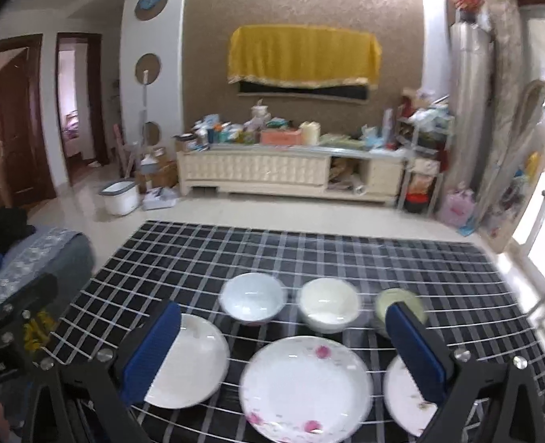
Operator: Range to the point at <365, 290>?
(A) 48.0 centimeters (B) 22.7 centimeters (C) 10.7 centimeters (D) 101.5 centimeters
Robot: (A)
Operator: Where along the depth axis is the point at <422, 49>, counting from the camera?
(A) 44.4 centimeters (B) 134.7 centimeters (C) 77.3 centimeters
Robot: (B)
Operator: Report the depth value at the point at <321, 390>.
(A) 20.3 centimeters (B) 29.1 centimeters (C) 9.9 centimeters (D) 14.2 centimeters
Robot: (B)
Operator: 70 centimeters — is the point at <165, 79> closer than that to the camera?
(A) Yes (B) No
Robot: (B)
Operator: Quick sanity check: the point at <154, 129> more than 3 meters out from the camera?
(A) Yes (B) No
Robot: (B)
